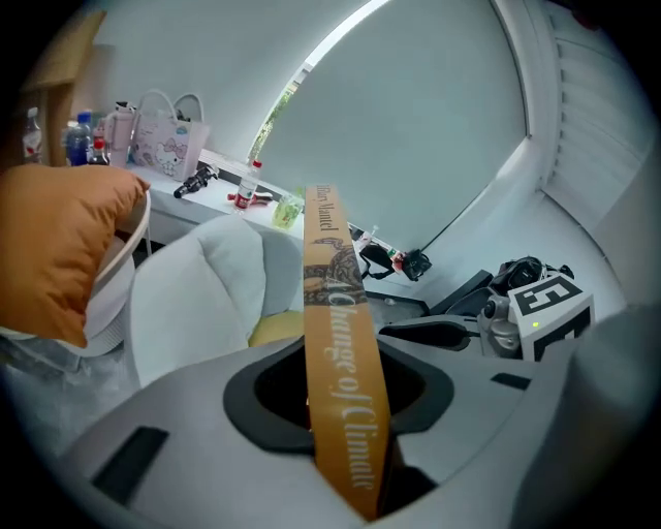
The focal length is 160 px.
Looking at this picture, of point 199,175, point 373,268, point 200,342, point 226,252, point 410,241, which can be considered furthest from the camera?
point 410,241

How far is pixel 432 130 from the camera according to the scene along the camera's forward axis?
0.633 metres

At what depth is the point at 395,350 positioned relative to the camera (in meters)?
0.078

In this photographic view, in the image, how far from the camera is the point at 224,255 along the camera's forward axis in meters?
0.301

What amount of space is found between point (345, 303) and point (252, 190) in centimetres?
59.7

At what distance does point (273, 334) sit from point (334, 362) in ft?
1.602

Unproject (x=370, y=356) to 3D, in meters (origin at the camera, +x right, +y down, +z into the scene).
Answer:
(0.020, 0.049, 0.073)

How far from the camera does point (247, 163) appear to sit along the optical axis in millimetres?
666

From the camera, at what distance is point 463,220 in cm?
128.8

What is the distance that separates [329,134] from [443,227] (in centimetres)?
137.9

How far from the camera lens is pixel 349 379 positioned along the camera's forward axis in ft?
0.222

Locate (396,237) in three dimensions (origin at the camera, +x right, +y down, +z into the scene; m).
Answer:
(0.523, -0.210, 1.223)

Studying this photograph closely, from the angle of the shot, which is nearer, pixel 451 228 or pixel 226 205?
pixel 226 205

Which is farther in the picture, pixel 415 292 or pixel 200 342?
pixel 415 292

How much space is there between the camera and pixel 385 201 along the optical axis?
0.931 m

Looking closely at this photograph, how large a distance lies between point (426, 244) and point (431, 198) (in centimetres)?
57.0

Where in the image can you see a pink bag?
[164, 135]

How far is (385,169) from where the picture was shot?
766 millimetres
